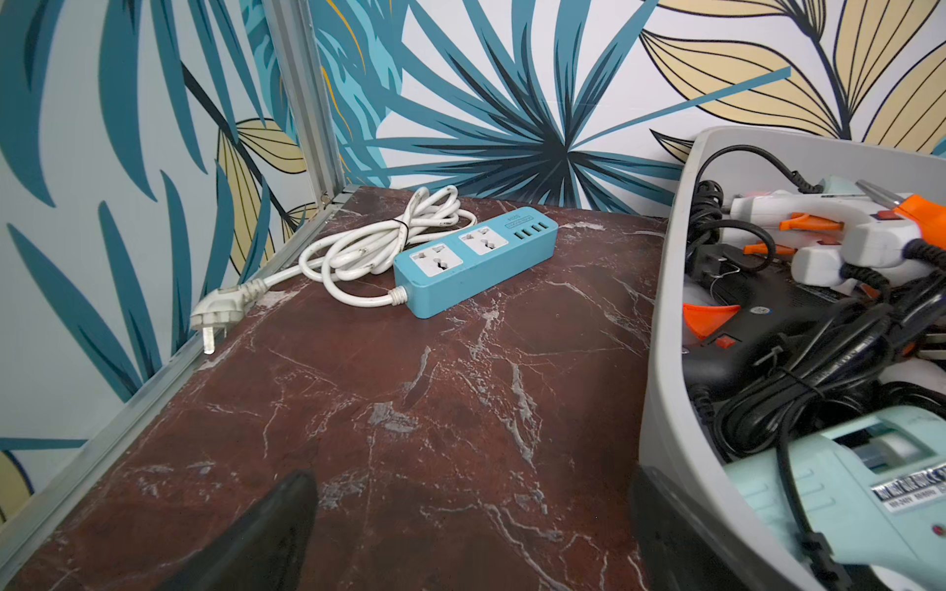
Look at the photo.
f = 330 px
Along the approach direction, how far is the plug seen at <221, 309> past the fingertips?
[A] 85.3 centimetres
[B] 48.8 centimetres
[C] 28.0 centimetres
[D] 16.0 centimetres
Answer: D
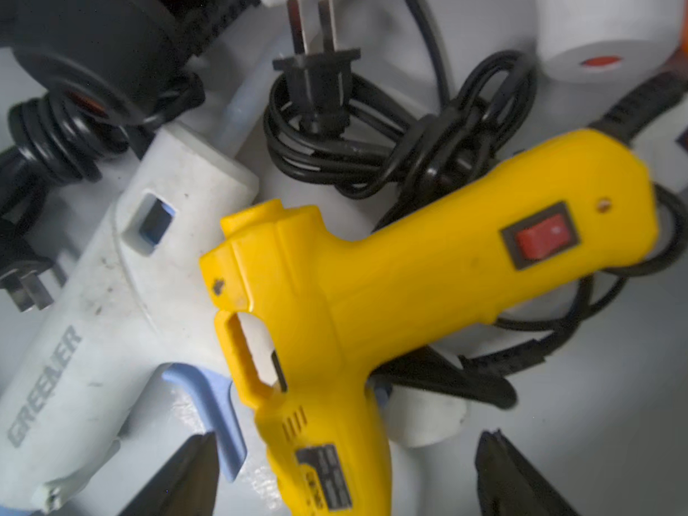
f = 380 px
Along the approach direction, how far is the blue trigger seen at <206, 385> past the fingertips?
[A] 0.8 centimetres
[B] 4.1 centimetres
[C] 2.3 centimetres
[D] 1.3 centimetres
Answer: B
